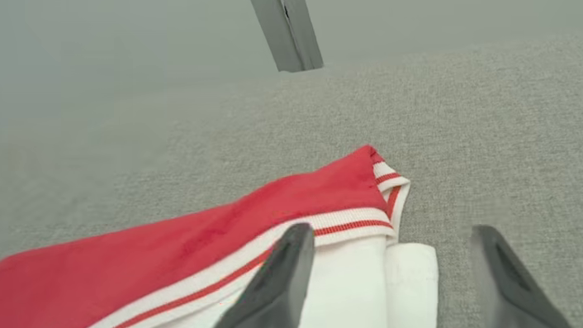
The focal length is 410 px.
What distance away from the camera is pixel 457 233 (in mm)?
158

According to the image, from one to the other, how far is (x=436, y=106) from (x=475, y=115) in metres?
0.026

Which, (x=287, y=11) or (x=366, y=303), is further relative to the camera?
(x=287, y=11)

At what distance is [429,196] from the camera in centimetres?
18.0

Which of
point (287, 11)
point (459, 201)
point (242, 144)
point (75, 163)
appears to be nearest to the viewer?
point (459, 201)

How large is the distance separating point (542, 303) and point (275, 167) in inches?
7.06

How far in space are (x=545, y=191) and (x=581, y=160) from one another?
0.092 ft

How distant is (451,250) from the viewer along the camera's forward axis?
0.152m

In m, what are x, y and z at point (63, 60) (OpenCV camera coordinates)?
(-0.359, -0.163, 0.749)

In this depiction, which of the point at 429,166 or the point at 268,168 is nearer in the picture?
the point at 429,166

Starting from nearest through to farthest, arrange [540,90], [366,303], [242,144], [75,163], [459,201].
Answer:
[366,303] → [459,201] → [540,90] → [242,144] → [75,163]

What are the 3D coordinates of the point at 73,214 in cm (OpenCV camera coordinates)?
(-13.0, 3.2, 27.4)

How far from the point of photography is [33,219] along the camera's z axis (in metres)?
0.288

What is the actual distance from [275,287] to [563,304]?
0.105 metres

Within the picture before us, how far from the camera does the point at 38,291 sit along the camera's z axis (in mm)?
195

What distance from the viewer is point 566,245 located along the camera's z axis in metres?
0.137

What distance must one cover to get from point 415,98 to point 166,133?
0.183m

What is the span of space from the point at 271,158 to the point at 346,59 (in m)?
0.428

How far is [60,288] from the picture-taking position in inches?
7.52

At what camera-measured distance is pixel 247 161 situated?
25.4 cm

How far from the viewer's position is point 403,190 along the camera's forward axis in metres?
0.187

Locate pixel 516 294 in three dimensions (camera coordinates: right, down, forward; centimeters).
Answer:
(4.5, 2.6, 7.3)

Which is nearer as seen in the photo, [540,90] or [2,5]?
[540,90]
